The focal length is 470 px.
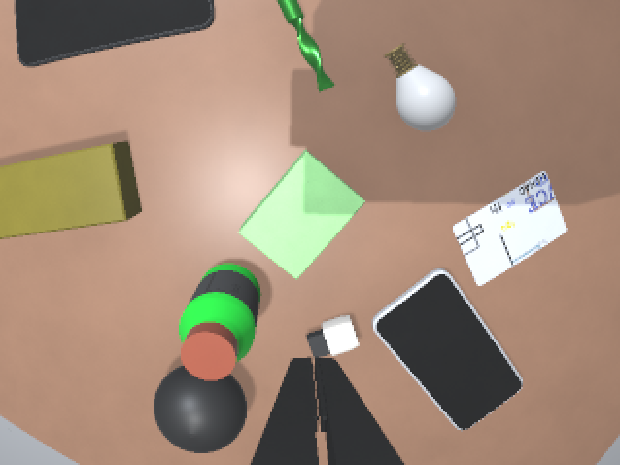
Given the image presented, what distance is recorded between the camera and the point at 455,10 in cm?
29.6

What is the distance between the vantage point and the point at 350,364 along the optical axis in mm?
354

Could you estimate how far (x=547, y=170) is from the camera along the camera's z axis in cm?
32.5

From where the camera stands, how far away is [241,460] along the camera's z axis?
37.3 cm

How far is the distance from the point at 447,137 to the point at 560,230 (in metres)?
0.122

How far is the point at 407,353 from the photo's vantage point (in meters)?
0.345

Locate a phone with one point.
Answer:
(447, 349)

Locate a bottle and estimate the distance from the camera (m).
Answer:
(220, 321), 0.254 m

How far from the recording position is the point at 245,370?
1.154 ft

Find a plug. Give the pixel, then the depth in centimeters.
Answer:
(333, 337), 32.7 centimeters

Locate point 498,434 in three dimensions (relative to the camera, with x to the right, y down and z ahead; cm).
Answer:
(17.1, 18.4, 38.0)

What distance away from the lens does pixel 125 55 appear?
29.3cm

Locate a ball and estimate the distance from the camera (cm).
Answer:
(199,411), 28.9 cm

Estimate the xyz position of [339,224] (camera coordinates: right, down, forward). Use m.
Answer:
(0.018, -0.005, 0.298)

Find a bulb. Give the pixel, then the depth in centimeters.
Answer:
(420, 94), 27.3 centimeters

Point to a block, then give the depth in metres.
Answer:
(302,214), 0.296 metres

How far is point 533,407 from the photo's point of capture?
1.231ft

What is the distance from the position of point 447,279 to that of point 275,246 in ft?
0.423
